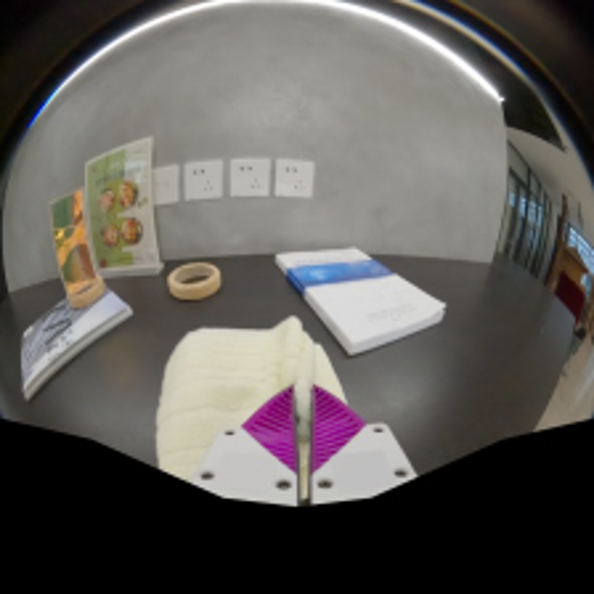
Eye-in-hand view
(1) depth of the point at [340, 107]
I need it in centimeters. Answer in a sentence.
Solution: The point at [340, 107] lies at roughly 40.4 centimeters from the camera.
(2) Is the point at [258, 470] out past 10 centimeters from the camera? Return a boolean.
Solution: false
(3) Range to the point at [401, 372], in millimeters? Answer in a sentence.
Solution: Measured from the camera, the point at [401, 372] is 258 millimeters away.
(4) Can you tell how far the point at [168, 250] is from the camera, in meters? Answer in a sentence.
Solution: Along the camera's viewing axis, the point at [168, 250] is 0.495 meters out.
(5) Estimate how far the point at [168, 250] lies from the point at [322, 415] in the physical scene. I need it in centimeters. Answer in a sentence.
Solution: The vector from the point at [322, 415] to the point at [168, 250] has a length of 53.5 centimeters.
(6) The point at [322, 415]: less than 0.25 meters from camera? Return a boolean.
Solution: true
